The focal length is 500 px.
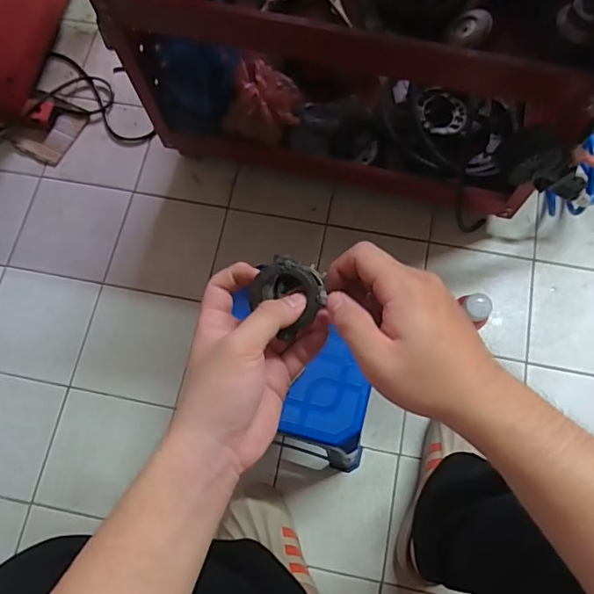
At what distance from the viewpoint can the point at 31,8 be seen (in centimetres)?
109.4

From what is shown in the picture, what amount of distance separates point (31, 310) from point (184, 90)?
508mm

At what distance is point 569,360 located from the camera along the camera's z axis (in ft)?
3.022

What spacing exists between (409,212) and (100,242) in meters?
0.628

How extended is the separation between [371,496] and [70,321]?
2.094 ft

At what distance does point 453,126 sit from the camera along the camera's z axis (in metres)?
0.934

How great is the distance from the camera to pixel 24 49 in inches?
42.94

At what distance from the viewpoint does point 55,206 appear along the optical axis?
1.048 m

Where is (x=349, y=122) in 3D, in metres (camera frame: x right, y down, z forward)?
(0.099, -0.330, 0.951)

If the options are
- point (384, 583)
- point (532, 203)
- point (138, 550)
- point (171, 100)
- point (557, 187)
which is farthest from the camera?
point (532, 203)

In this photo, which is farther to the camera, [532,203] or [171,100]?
[532,203]

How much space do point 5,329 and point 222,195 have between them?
1.615ft

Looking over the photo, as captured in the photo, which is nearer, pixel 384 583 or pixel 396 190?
pixel 384 583

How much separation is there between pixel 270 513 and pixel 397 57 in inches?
30.99

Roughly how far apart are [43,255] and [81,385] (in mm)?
288

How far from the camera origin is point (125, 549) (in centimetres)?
29.1

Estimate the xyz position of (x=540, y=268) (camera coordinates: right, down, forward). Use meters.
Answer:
(0.470, -0.055, 0.969)

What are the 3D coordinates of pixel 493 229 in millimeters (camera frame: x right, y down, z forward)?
(387, -132, 991)

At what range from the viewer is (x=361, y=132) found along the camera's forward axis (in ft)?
3.137

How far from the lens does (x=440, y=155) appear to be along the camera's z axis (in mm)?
894

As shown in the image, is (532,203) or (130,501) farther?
(532,203)

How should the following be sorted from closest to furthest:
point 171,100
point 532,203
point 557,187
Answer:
1. point 557,187
2. point 171,100
3. point 532,203

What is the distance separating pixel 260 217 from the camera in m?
1.020
